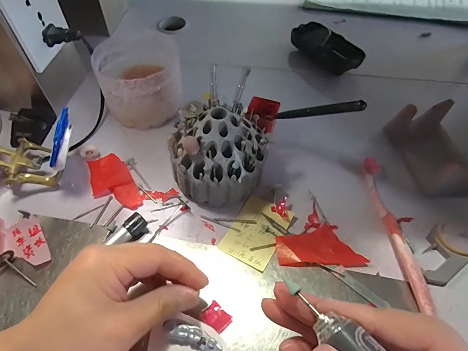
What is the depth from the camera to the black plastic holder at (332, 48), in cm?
42.7
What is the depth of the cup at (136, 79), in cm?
37.7
